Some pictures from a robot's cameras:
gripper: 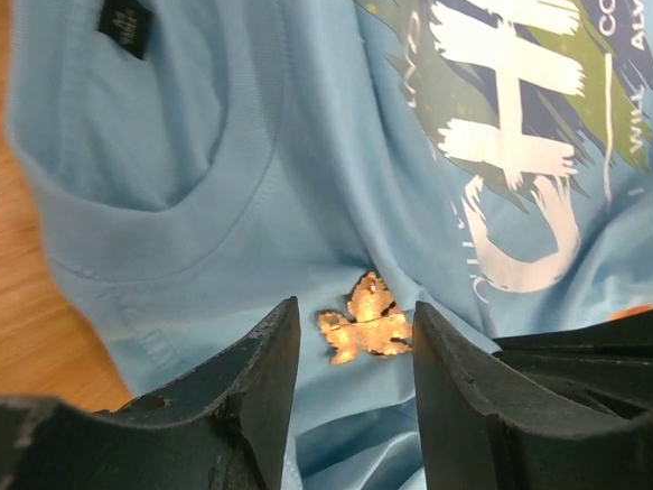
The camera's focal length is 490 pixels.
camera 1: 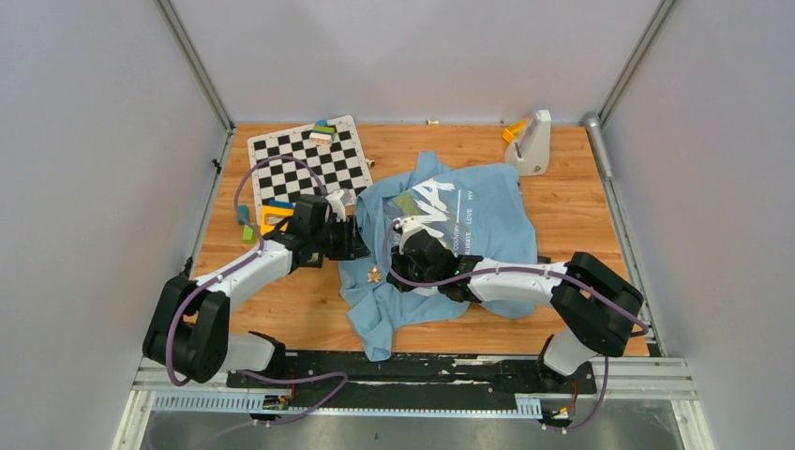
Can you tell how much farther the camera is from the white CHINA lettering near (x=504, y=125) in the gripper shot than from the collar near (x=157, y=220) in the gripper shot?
Approximately 7.1 centimetres.
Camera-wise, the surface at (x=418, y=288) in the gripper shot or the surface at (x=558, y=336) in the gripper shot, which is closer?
The surface at (x=558, y=336) in the gripper shot.
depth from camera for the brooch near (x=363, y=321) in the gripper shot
Approximately 21.4 centimetres.
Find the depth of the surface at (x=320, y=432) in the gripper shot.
Approximately 22.0 centimetres.
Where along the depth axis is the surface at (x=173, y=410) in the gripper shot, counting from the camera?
Approximately 6.9 centimetres.
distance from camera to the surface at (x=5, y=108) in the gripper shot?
Approximately 15.2 centimetres.
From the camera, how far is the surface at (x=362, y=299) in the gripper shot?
Approximately 21.2 centimetres.
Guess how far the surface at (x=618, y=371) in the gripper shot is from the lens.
Approximately 15.7 centimetres.
